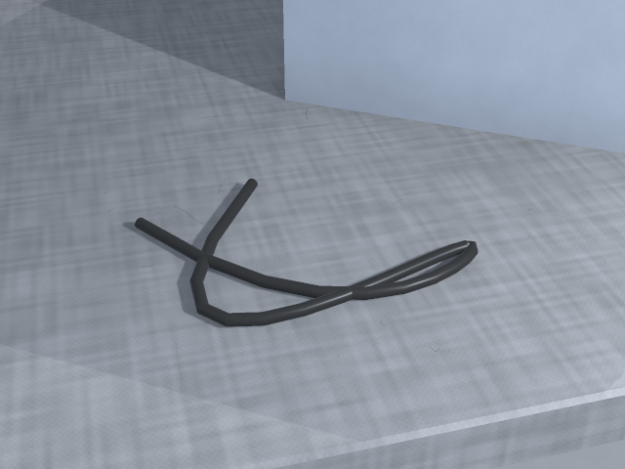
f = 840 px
Query: How far does the camera sit from the spot at pixel (443, 236) (millimeters)? Answer in JSON.
Result: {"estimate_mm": 396}
Query: Is the spot at pixel (317, 405) less than 120 millimeters away from where the picture was taken? Answer in JSON.
Result: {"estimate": false}
Query: How far from the camera would you say the spot at pixel (422, 226) is (millimeters)? Answer in JSON.
Result: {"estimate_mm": 403}
Query: Next: the spot at pixel (226, 212) or the spot at pixel (446, 115), which is closer to the camera? Answer in JSON.
Result: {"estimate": "spot at pixel (226, 212)"}
Query: Quick one: depth of the spot at pixel (293, 75) (millimeters)? Answer in JSON.
Result: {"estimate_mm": 507}
Query: What's the camera's distance to the spot at pixel (426, 215) (millimeters)? Answer in JSON.
Result: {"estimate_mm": 411}
